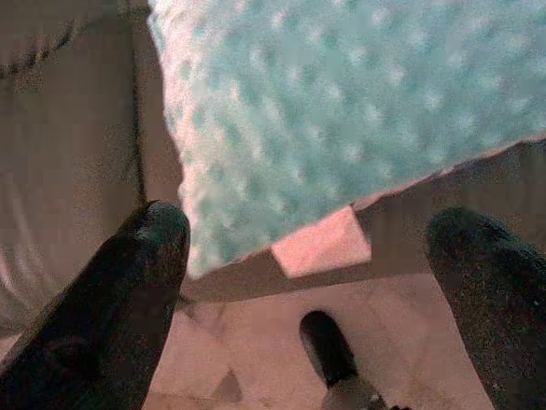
In this picture, how far from the camera is the point at (522, 219)?
(A) 26 millimetres
(B) 56 millimetres
(C) 119 millimetres
(D) 256 millimetres
Answer: D
What's nearer the camera in this picture, the point at (287, 385) or the point at (61, 156)?
(A) the point at (61, 156)
(B) the point at (287, 385)
Answer: A
Camera distance of the point at (57, 262)?
(A) 294 millimetres
(B) 158 millimetres
Answer: A
